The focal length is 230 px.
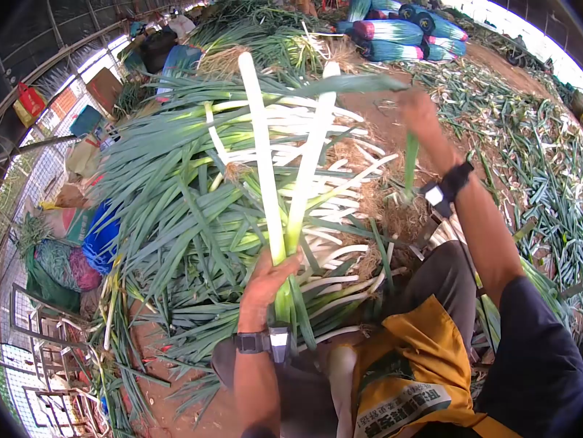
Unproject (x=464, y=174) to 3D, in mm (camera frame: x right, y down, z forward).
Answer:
(264, -68, 263)

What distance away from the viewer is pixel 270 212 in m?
0.330

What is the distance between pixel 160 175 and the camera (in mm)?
604

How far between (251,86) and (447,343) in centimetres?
57.2

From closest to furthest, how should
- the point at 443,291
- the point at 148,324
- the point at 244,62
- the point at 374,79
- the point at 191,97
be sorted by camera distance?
the point at 244,62 < the point at 374,79 < the point at 443,291 < the point at 191,97 < the point at 148,324

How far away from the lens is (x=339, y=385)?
0.356 m

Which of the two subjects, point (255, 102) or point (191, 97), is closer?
point (255, 102)

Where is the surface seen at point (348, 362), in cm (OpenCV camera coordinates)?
(12.7, 31.9, 41.7)

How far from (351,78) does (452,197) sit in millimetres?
244

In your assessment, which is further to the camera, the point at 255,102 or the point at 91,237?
the point at 91,237

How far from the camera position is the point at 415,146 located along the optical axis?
40.2 cm

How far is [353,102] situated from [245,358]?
1537 mm

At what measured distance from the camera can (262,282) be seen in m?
0.328

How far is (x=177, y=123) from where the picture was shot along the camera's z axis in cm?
64.4

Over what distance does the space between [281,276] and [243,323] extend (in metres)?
0.098

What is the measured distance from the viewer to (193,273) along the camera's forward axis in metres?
0.746

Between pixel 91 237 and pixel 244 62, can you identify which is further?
pixel 91 237

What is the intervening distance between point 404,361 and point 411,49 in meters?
2.490

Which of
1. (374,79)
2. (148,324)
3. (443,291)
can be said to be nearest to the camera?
(374,79)

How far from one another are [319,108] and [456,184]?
55.6cm

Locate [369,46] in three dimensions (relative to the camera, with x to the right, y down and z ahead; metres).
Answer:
(0.714, -1.594, 1.529)

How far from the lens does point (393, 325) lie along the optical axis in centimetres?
41.5

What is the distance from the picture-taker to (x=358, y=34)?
1.472 meters
